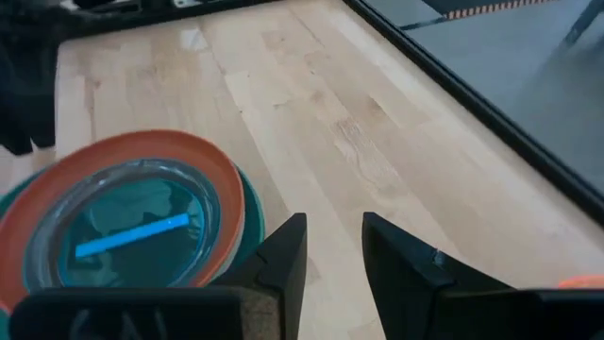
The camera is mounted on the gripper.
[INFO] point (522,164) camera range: 14.9 in
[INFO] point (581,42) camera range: 83.2 in
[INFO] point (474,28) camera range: 86.8 in
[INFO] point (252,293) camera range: 1.5 in
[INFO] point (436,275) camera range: 2.5 in
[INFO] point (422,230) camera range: 12.6 in
